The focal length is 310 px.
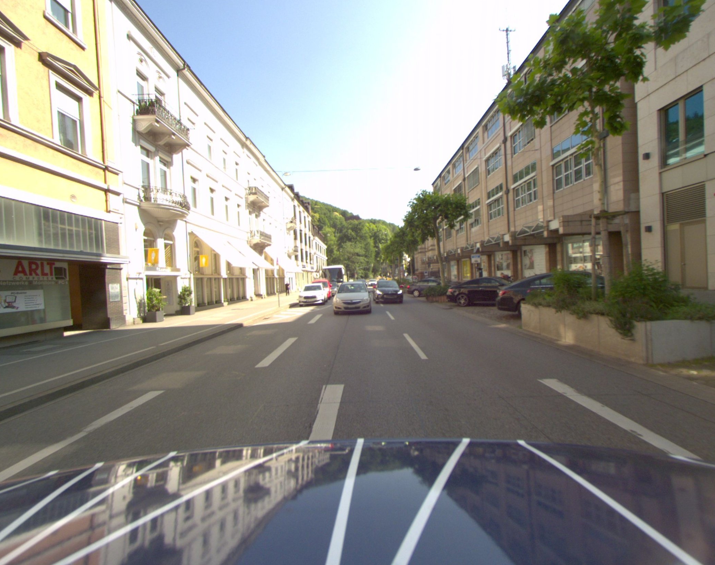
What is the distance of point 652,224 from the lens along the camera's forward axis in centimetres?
1401

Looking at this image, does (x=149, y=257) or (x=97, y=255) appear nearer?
(x=97, y=255)

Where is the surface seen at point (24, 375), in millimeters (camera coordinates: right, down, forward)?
(-6857, 1917, 6515)

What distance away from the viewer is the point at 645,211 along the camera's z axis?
14.3 meters

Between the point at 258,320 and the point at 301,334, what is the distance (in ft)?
17.1

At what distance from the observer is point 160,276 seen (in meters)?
15.7

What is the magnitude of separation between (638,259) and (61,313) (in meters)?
24.2

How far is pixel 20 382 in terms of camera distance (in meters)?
6.05

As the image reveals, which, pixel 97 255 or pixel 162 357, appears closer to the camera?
pixel 162 357

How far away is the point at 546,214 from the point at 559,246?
2.53 m

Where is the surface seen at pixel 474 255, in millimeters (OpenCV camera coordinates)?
(11870, -2771, 31415)

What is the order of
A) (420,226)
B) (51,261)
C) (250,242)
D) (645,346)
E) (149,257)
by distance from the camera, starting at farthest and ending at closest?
(250,242) > (420,226) > (149,257) > (51,261) > (645,346)

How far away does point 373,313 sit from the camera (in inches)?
596

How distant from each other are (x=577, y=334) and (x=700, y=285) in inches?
429

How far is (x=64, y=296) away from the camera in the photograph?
10.6 metres

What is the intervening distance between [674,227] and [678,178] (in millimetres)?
1983

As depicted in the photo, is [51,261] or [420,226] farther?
[420,226]

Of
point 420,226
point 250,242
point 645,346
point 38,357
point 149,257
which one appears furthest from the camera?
point 250,242

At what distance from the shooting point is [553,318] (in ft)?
23.6

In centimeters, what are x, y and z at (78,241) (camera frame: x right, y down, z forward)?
(-987, -144, 1118)

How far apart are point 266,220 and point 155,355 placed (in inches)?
1108

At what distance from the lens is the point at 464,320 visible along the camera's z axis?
474 inches

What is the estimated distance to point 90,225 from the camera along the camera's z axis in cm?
1196
